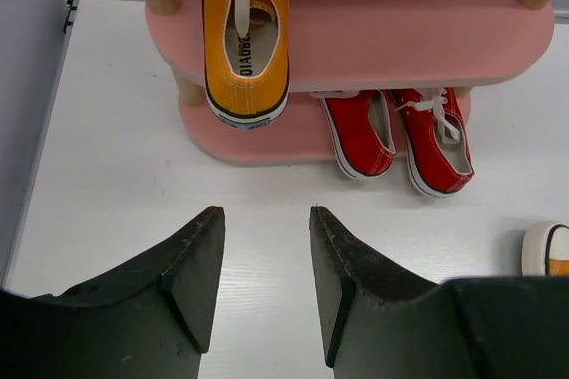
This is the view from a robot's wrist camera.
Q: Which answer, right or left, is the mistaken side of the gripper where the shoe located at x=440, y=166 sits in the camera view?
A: left
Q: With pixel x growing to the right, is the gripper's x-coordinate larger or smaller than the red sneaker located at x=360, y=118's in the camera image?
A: smaller
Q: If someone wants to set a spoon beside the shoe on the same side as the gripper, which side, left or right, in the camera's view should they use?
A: left
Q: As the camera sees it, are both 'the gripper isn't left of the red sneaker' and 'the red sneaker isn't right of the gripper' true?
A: no
